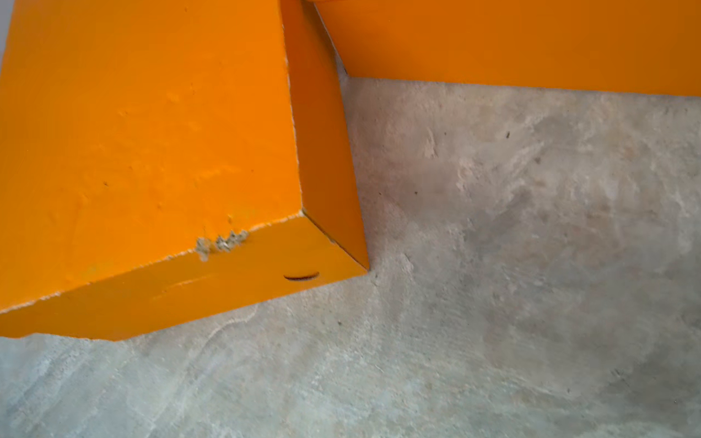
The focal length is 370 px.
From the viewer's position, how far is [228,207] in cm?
20.2

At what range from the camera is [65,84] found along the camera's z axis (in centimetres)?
29.6

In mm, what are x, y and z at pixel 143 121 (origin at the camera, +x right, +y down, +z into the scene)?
(-130, -56, 250)

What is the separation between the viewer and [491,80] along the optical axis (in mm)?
292

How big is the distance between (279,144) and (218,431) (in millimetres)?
216

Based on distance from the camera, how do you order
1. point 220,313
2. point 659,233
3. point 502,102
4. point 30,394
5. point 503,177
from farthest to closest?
1. point 30,394
2. point 220,313
3. point 502,102
4. point 503,177
5. point 659,233

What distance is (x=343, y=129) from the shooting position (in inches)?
12.57

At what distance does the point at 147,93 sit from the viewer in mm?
258

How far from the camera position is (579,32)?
9.09 inches

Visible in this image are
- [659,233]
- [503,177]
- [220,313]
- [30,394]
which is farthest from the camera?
[30,394]

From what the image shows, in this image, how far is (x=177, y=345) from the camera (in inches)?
12.73

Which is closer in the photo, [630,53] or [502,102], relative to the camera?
[630,53]

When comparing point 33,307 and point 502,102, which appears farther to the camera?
point 502,102

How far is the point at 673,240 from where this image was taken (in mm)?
220

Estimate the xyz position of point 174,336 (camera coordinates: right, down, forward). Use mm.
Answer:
(-154, 97, 328)

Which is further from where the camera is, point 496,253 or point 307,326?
point 307,326

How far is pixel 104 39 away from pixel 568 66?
33.4 cm

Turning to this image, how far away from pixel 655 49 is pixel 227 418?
1.223ft

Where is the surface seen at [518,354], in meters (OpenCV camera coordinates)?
(0.109, 0.082, 0.228)

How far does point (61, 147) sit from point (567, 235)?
347mm

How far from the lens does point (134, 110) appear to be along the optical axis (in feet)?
0.84

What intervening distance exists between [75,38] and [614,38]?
0.38 m
